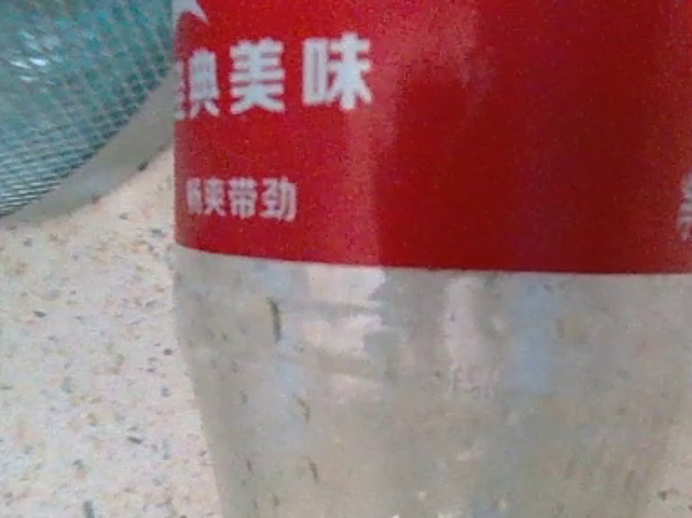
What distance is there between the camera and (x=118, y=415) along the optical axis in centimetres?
18.2

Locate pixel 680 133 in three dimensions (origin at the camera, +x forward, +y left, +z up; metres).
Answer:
(0.062, -0.030, 0.011)

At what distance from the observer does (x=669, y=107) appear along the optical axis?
0.061 meters

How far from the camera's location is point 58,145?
150 millimetres

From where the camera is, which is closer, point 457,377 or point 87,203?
point 457,377

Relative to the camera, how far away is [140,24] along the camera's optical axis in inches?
5.31

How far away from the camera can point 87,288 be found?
0.185 meters

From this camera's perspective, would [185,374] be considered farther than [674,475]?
Yes

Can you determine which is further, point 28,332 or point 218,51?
point 28,332

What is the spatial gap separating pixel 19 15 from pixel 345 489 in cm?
9.2

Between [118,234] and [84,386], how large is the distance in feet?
0.136

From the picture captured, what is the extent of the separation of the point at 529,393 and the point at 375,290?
1.6 cm

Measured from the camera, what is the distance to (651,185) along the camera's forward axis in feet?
0.200

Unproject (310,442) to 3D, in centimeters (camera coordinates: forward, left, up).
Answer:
(6.5, 0.3, -1.7)

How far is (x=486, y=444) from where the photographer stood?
0.062m

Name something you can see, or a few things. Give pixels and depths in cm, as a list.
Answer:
- red label [450, 78]: 5.8 cm

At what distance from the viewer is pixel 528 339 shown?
60 millimetres

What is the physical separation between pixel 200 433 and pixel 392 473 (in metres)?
0.117
